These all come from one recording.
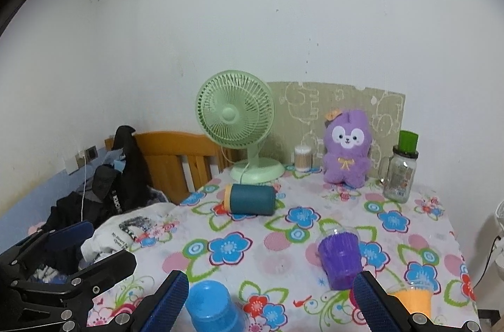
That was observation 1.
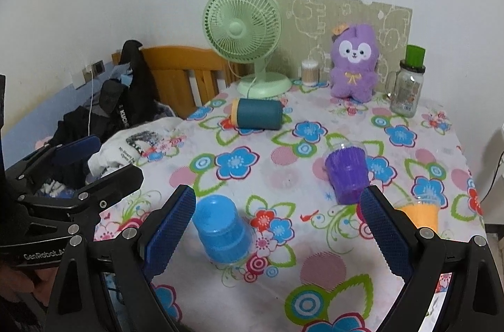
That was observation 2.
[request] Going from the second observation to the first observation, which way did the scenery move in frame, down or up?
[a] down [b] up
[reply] [a]
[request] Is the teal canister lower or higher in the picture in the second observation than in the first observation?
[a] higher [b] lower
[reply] [a]
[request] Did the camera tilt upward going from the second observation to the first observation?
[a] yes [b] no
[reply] [a]
